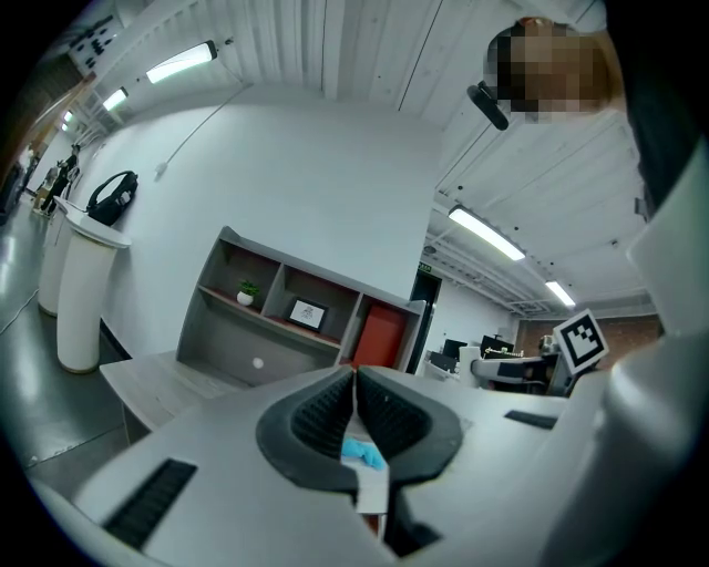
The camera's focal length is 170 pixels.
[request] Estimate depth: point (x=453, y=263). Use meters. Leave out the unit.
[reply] 3.343
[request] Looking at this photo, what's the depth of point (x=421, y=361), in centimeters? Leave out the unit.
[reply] 343.7
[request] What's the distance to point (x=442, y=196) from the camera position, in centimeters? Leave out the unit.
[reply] 184.6
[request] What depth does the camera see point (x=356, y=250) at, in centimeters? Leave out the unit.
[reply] 78.5
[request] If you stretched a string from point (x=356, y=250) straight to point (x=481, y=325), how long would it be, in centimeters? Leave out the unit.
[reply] 460.3
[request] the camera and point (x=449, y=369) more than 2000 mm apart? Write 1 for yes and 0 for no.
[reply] 1
